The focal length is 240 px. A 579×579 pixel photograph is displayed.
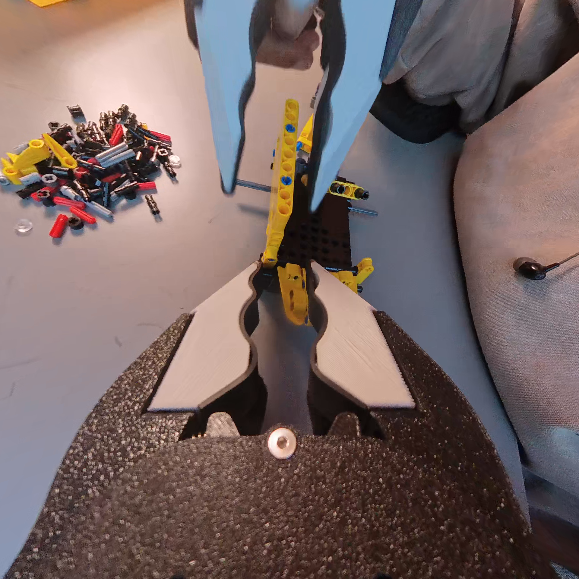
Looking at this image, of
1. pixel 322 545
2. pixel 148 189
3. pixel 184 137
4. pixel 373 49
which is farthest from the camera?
pixel 184 137

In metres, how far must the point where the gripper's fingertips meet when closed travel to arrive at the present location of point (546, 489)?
0.27

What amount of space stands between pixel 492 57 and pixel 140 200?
371mm

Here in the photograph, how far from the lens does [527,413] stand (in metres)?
0.17

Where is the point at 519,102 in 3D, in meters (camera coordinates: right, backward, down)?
(0.213, -0.226, -0.174)

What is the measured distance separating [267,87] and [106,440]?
0.33m

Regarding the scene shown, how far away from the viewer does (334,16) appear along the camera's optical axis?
10.4 centimetres

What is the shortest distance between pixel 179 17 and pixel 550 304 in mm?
450

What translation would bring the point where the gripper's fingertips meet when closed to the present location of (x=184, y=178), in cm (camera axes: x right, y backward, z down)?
(-8.4, -4.0, -7.3)

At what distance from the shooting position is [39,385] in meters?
0.12

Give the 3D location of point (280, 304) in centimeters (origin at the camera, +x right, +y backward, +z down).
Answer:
(-0.7, -17.4, 1.1)

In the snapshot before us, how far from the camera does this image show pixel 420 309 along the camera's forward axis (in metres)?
0.21

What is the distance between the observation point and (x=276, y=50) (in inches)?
6.18

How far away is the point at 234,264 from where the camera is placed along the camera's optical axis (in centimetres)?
17.7

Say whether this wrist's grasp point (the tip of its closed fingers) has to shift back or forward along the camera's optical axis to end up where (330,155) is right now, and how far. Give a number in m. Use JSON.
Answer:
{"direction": "back", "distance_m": 0.034}

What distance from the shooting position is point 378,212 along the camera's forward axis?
0.24 metres

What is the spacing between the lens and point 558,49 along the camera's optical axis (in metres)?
0.23

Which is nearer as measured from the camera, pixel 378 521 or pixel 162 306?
pixel 378 521

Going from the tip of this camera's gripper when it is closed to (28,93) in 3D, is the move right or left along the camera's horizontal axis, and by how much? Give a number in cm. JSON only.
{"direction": "left", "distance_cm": 19.8}

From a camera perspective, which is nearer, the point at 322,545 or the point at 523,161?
the point at 322,545

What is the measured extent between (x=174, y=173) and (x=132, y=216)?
47 millimetres

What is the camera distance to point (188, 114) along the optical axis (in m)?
0.22

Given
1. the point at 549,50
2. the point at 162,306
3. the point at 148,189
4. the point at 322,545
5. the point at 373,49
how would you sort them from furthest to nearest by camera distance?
the point at 549,50 > the point at 148,189 > the point at 162,306 > the point at 373,49 > the point at 322,545

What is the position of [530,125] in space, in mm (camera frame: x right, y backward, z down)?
(211, -213, -144)

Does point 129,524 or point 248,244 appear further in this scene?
point 248,244

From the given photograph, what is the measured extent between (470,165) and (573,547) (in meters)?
0.34

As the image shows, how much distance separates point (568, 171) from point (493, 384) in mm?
172
